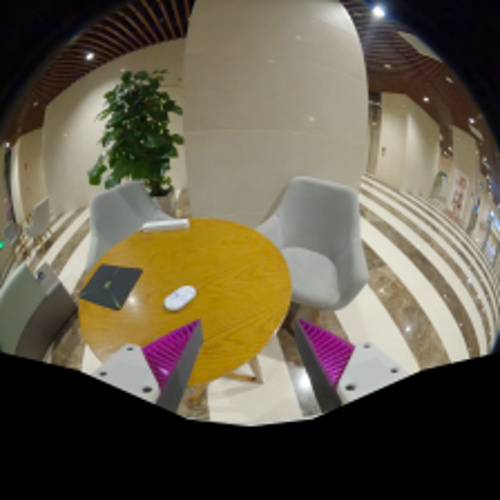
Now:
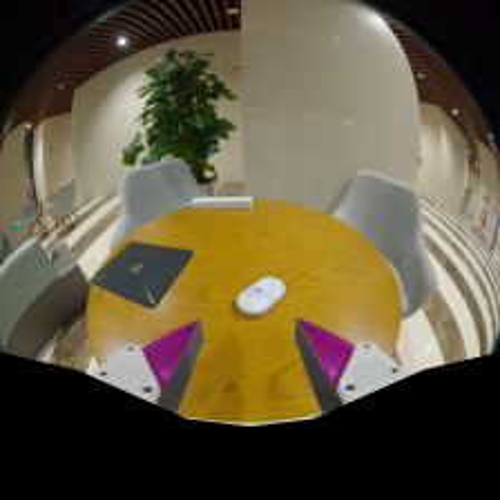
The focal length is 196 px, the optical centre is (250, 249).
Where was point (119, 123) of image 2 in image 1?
[85, 138]
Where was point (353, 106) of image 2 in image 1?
[289, 116]
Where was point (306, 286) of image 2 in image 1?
[212, 290]
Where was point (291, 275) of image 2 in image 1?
[203, 283]
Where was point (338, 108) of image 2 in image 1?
[272, 121]
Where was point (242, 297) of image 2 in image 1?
[166, 300]
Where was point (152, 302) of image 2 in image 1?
[118, 306]
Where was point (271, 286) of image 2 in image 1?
[185, 292]
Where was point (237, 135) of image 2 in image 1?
[195, 141]
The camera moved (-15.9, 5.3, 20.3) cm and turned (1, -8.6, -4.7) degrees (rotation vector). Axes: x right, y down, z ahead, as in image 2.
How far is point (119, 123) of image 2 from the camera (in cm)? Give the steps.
Match in image 1: (85, 138)
Lens distortion: too large to triangulate
Estimated depth ≈ 277.8 cm
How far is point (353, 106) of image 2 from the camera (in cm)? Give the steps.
Match in image 1: (289, 116)
Lens distortion: too large to triangulate
Estimated depth ≈ 84.4 cm
